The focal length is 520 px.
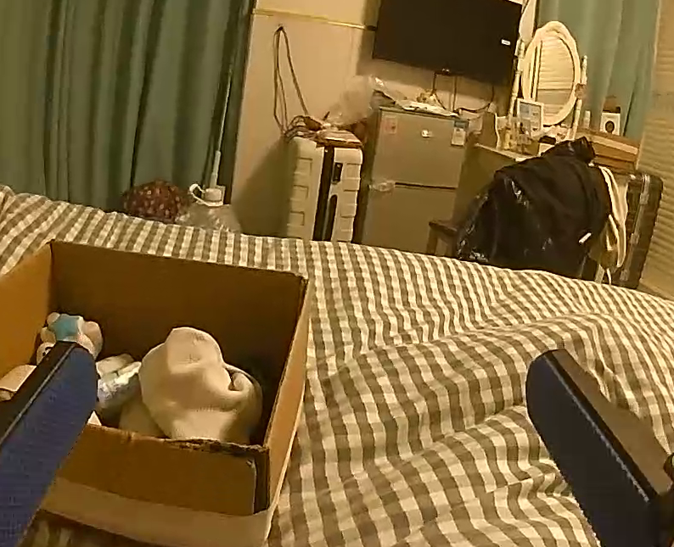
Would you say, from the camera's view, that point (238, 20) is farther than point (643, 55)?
No

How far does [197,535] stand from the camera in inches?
9.97

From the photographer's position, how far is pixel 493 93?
2412mm

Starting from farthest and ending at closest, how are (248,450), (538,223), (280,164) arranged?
(280,164) → (538,223) → (248,450)

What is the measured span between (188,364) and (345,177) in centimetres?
175.0

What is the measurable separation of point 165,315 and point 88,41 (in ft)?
7.068

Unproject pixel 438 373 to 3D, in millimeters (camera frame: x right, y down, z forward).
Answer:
(84, 84, 425)

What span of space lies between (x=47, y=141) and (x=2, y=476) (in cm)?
241.5

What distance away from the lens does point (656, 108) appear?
2.508 meters

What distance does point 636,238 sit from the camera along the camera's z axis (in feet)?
7.956

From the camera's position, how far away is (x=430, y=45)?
7.362 ft

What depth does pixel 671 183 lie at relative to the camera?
2433mm

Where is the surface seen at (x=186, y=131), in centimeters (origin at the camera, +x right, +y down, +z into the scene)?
(-70.5, -65.2, 231.0)

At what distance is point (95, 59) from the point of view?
2.041 metres

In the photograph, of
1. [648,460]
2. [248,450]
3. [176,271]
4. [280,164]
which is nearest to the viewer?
[648,460]

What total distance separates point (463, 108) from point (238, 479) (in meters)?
2.445

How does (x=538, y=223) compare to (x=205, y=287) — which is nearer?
(x=205, y=287)

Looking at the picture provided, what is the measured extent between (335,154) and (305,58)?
0.586m

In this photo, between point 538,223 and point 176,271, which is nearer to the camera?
point 176,271

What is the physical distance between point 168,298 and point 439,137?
6.133 ft

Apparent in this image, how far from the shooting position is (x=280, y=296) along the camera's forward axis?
0.392m

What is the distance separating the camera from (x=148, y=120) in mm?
2238

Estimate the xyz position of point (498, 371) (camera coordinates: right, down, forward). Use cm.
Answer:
(13.1, 8.2, 40.8)
